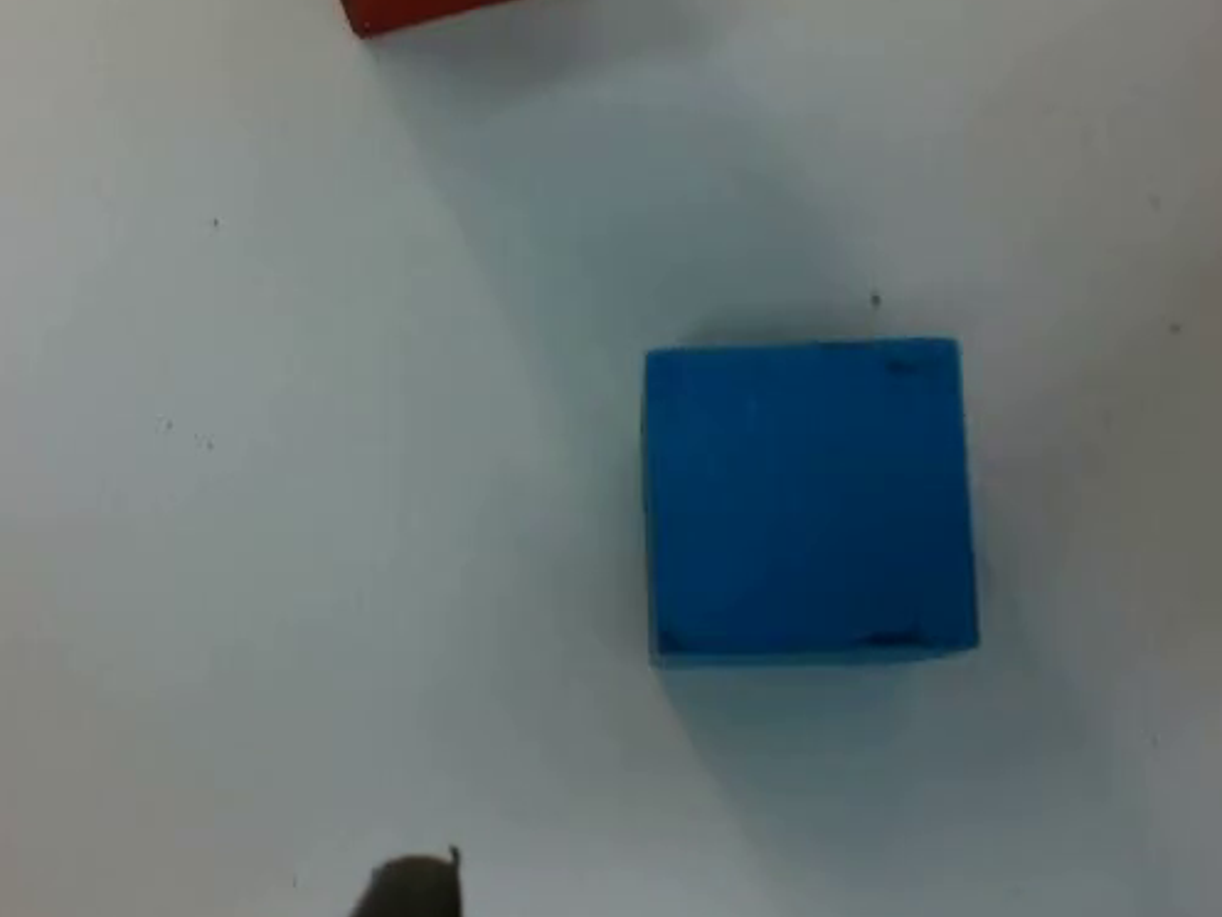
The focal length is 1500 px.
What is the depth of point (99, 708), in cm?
28.3
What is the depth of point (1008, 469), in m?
0.279
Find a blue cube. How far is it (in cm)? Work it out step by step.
Position in the image: (806, 464)
Endpoints: (645, 509), (966, 497)
Size in pixels = √((966 - 645)² + (509 - 497)²) = 321 px
True size ≈ 4.8 cm
Depth = focal length × true size / size in pixels = 1500 × 4.8 / 321 = 22.4 cm
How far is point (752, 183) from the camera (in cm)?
28.9
